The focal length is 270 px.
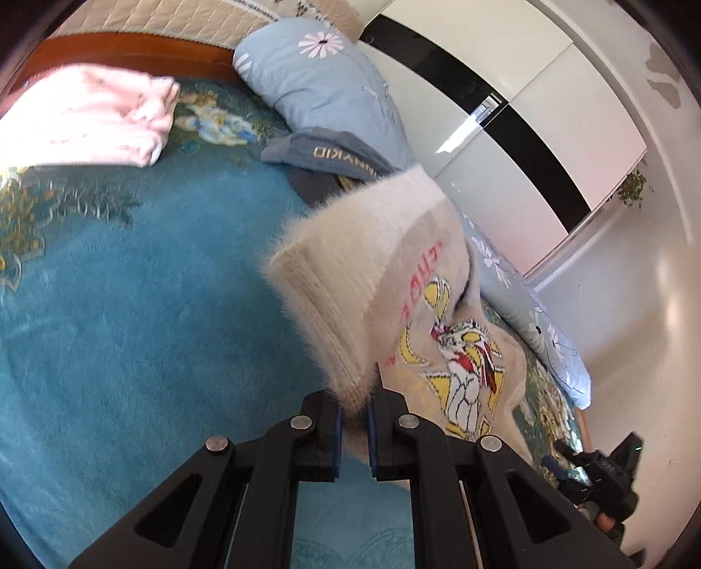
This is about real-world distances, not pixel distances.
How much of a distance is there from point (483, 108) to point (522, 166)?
470 mm

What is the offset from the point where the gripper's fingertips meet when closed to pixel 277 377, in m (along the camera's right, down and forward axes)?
(-0.057, 0.025, 0.071)

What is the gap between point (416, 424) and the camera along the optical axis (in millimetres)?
76

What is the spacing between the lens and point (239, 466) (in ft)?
0.205

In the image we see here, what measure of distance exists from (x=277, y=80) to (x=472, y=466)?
2.881 ft

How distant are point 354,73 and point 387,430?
90.7cm

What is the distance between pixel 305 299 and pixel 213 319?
0.439 ft

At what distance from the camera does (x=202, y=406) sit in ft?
0.492

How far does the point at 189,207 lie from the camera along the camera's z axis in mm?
248

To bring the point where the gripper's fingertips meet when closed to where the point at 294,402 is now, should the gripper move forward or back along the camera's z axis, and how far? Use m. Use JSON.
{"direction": "forward", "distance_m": 0.066}

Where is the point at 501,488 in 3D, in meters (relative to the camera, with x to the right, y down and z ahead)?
(0.039, 0.048, 0.048)

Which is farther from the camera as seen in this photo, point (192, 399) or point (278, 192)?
point (278, 192)

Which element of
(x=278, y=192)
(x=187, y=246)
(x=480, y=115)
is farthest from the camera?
(x=480, y=115)

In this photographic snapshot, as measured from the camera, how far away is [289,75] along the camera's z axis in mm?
553

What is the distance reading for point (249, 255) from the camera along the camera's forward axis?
0.266 metres

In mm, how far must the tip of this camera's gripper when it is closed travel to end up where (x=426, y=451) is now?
70

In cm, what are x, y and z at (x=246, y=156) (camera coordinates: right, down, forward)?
(-18.0, -25.2, 39.7)

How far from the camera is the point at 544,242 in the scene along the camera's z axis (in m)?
1.590

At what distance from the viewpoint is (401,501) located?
188mm

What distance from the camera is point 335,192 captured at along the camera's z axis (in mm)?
411

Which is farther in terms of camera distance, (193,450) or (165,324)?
(165,324)

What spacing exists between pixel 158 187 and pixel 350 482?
14.02 inches

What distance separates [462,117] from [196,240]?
1795 mm

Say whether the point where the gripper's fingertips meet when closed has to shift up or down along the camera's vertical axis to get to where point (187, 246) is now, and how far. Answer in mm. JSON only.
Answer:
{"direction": "up", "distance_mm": 87}

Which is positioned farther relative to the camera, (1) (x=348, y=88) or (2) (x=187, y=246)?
(1) (x=348, y=88)

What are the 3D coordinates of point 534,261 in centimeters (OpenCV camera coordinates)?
(141.8, -30.2, 169.4)

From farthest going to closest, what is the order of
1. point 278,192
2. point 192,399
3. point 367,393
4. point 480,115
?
1. point 480,115
2. point 278,192
3. point 192,399
4. point 367,393
